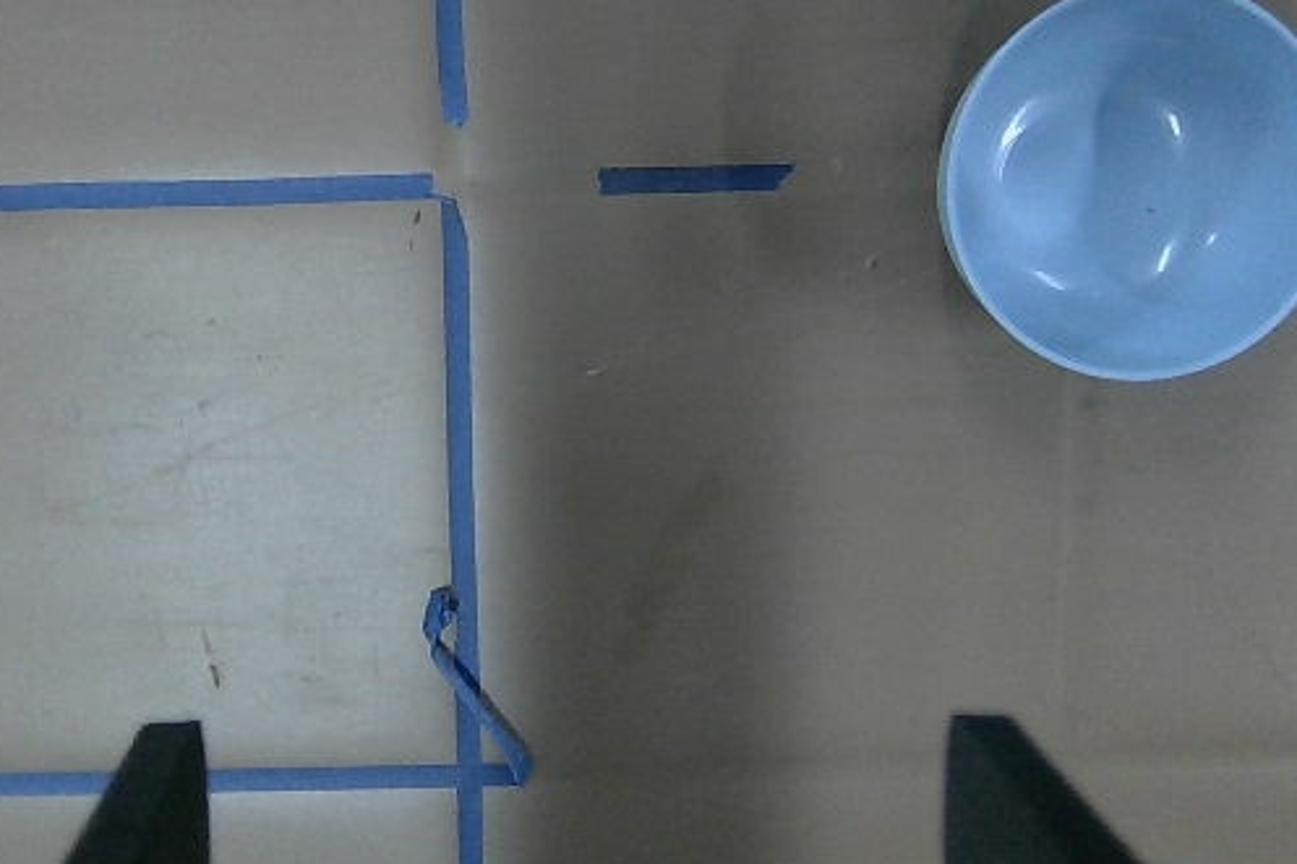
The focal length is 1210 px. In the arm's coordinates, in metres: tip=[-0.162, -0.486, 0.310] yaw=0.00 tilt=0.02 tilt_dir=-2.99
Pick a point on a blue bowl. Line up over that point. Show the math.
Blue bowl: pixel (1128, 160)
Spot straight below the gripper: (535, 357)
Error right in the image ≈ 0.222 m
Error up in the image ≈ 0.075 m
Image right, in the arm's axes = (cos(yaw), sin(yaw)) = (cos(0.00), sin(0.00)) = (1.000, 0.000)
Image up, in the arm's axes = (-sin(yaw), cos(yaw)) = (0.000, 1.000)
Move = error right × image right + error up × image up = 0.222 × (1.000, 0.000) + 0.075 × (0.000, 1.000) = (0.222, 0.075) m
Target = tip + move = (-0.162, -0.486) + (0.222, 0.075) = (0.060, -0.411) m
Length of the move = √(0.222² + 0.075²) = 0.234 m
Lined up to begin with (within 0.02 m)? 0.234 ≥ 0.02, so no
